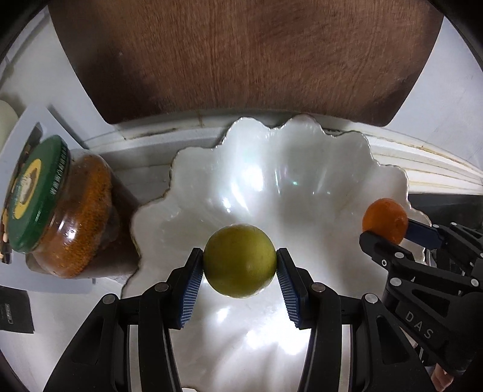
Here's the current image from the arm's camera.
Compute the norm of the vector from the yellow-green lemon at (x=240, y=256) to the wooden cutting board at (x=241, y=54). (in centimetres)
Approximately 11.9 cm.

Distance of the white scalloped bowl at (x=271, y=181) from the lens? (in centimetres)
Around 18.7 cm.

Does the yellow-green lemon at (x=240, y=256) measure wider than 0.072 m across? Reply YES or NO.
NO

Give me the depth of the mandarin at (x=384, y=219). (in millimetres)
Estimated at 110 mm.

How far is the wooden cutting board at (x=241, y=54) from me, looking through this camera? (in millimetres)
86 mm from the camera.

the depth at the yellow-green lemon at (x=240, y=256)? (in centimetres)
About 9.4 cm from the camera.

